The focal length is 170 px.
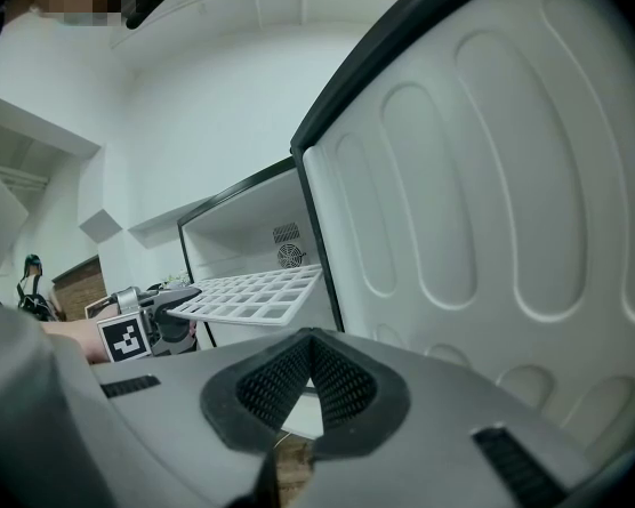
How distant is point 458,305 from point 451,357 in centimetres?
4.3

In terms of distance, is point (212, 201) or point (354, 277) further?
point (212, 201)

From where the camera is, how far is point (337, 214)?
0.163 meters

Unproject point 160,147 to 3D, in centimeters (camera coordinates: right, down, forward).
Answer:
(-101.5, -68.4, 74.9)

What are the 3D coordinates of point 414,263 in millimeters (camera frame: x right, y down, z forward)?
(67, 7, 111)

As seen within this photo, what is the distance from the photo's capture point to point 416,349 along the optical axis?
0.124 m

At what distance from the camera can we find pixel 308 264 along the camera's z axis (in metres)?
0.489

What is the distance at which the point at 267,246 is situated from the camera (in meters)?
0.528

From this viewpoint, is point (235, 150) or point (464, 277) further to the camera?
point (235, 150)

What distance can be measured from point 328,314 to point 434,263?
0.432 metres

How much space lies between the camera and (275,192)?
308mm

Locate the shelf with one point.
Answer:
[250, 292]

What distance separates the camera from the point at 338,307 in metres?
0.195

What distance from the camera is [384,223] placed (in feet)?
0.415

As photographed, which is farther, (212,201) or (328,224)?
(212,201)

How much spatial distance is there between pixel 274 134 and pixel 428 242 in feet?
3.409

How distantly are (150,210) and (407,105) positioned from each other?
4.291 ft

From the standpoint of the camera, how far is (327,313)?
49.4cm
